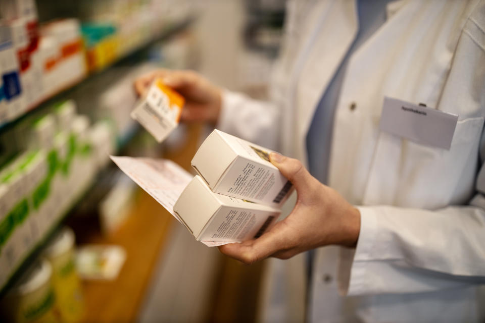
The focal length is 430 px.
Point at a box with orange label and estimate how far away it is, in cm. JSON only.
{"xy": [159, 110], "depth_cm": 43.1}
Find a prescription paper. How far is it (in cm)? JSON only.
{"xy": [159, 181], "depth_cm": 40.3}
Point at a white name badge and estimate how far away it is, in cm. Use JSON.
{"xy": [418, 123], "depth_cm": 40.5}
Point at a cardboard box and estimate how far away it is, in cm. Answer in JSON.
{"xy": [222, 215], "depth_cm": 33.8}
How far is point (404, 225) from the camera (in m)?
0.41
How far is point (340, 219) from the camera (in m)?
0.40
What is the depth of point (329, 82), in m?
0.52
